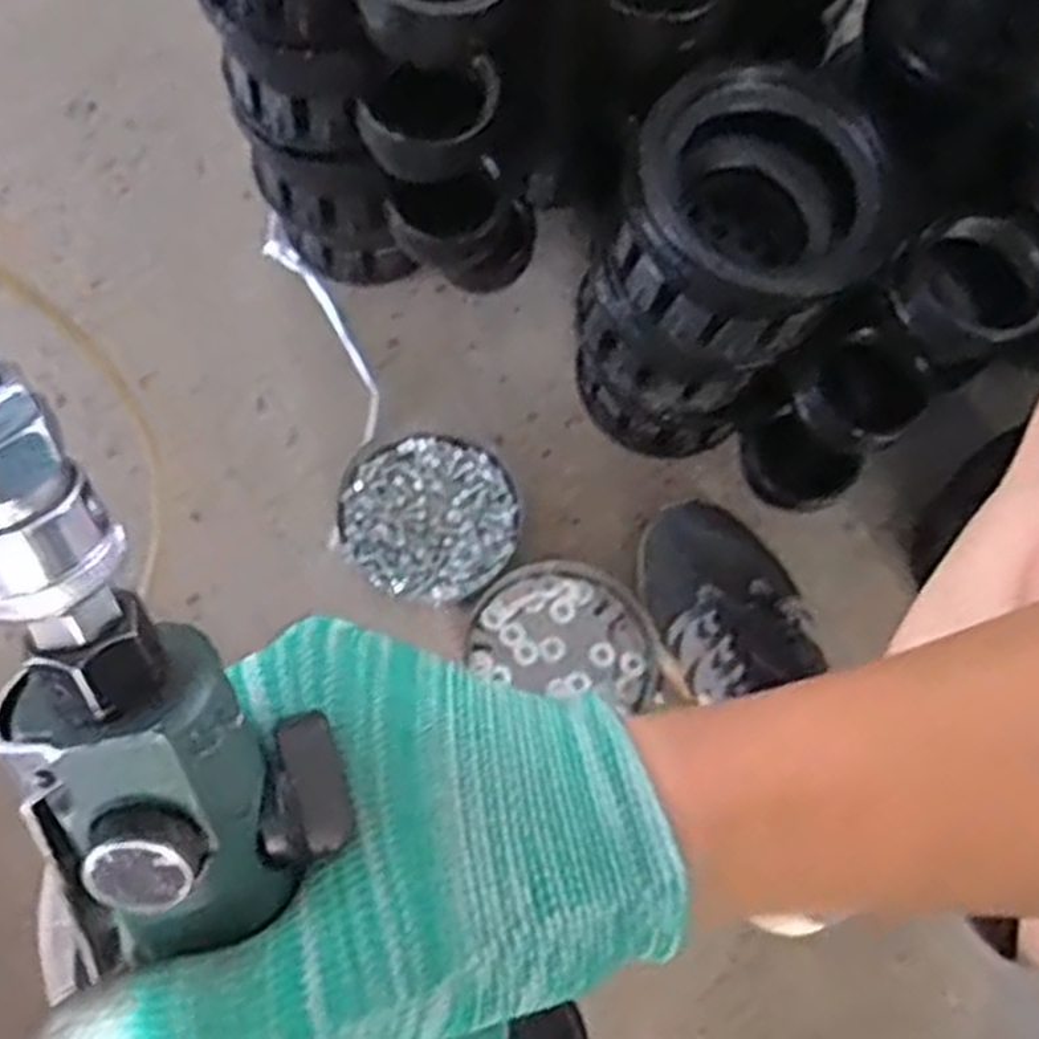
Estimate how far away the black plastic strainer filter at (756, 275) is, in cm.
68.8
